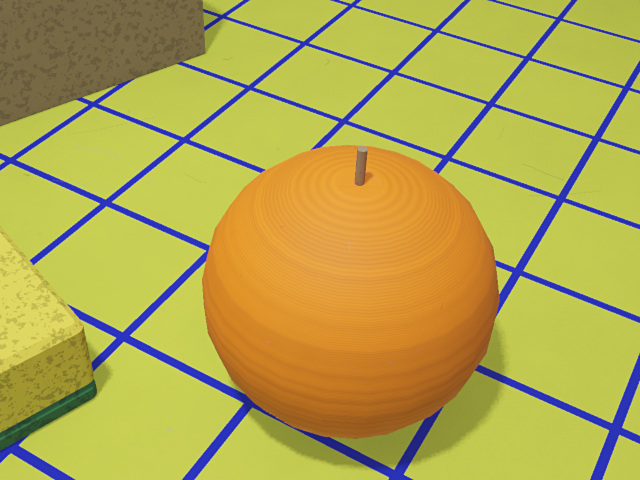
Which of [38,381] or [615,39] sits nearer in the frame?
[38,381]

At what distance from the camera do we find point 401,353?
0.198 m

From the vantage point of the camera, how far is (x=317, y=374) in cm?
19.9

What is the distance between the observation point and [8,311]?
23.0 centimetres

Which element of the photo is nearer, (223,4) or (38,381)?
(38,381)

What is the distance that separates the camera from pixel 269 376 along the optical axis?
0.675 ft

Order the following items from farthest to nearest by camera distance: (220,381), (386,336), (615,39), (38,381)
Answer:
1. (615,39)
2. (220,381)
3. (38,381)
4. (386,336)

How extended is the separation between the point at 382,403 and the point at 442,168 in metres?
0.153

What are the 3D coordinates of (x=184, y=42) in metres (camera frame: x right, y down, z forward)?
(-0.061, -0.089, 0.384)

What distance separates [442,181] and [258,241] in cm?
5.2

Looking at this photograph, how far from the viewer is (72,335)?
0.745ft

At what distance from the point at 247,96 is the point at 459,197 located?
0.172m

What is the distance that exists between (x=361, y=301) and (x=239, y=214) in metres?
0.042

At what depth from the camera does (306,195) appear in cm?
20.7

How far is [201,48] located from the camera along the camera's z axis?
1.287 ft

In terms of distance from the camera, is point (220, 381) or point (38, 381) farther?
point (220, 381)

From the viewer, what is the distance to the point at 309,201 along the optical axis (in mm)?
206

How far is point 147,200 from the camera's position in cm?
31.6

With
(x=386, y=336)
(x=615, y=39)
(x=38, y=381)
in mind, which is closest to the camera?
(x=386, y=336)

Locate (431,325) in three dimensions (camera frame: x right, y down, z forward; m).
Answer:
(0.026, 0.020, 0.199)

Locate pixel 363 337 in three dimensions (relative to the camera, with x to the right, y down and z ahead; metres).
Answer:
(0.010, 0.022, 0.195)

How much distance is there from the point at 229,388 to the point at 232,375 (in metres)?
0.033
